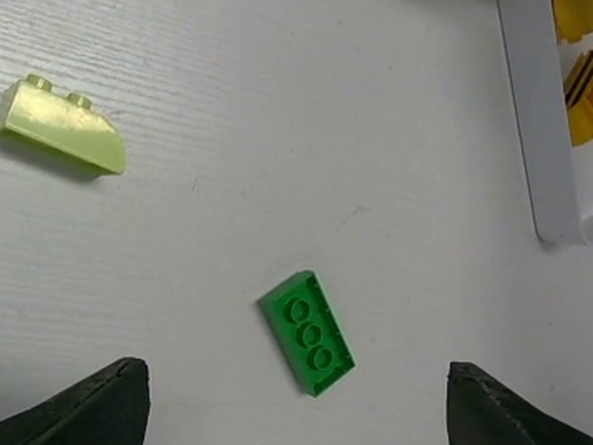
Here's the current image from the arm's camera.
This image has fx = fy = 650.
Quick one: in the image, is the smaller green lego located at <294, 308> down or up from the small pale yellow-green plastic brick located at <62, 125>?

down

To back off from the white tray located at <590, 188>, should the gripper slide right or left?

left

Someone wants to drag the small pale yellow-green plastic brick located at <62, 125> to the smaller green lego located at <294, 308>. Do they drag it right or left in the picture?

right

To put the white tray located at <590, 188> at the smaller green lego located at <294, 308>, which way in the frame must it move? Answer with up or down.

down

Would moving the gripper ahead by 30 cm carry its fingertips past the smaller green lego located at <294, 308>? True or false?

True.

Relative to where the small pale yellow-green plastic brick located at <62, 125> is, is the white tray located at <590, 188> closer to the lens or farther from it?

farther

